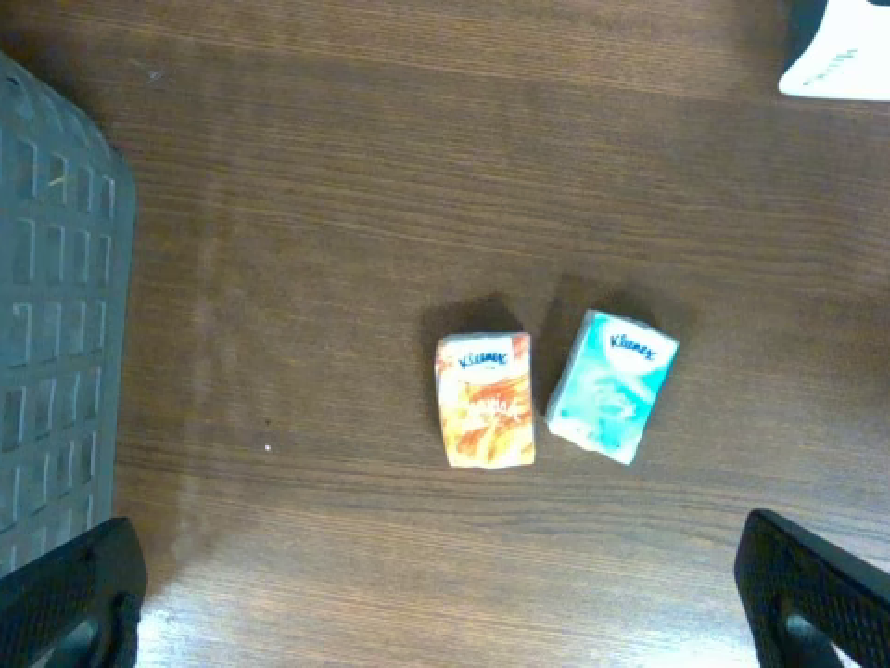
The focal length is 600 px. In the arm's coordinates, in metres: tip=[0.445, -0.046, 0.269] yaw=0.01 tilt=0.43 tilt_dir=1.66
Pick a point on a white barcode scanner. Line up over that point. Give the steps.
White barcode scanner: pixel (877, 49)
Where the gripper would land: (459, 384)
Gap right in the picture ≈ 0.212 m
Gap up in the picture ≈ 0.176 m
Picture right, in the arm's axes = (cos(yaw), sin(yaw)) = (cos(0.01), sin(0.01)) = (1.000, 0.010)
Picture up, in the arm's axes = (-sin(yaw), cos(yaw)) = (-0.010, 1.000)
Move = gap right × picture right + gap up × picture up = 0.212 × (1.000, 0.010) + 0.176 × (-0.010, 1.000) = (0.210, 0.178) m
New position = tip + move = (0.445, -0.046) + (0.210, 0.178) = (0.655, 0.132) m
Distance to move = √(0.210² + 0.178²) = 0.275 m
Lined up already (within 0.02 m)? 0.275 ≥ 0.02, so no
